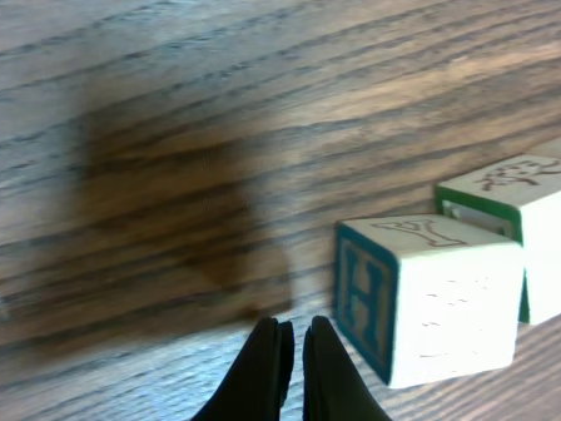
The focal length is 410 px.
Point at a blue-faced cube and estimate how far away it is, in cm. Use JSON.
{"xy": [427, 271], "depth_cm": 8.1}
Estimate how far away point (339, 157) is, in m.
0.103
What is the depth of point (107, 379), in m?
0.097
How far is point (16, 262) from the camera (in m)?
0.087
